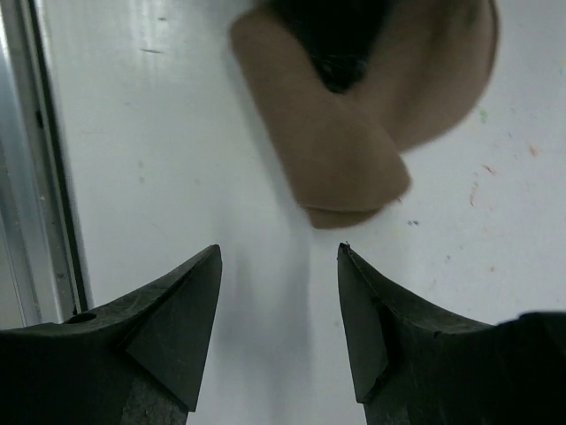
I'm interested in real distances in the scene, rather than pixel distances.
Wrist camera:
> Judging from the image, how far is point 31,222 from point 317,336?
7 inches
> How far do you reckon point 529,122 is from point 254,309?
7 inches
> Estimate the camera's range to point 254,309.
8 inches
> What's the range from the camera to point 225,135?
7 inches
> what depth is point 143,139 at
7 inches
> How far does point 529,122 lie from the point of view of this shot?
8 inches
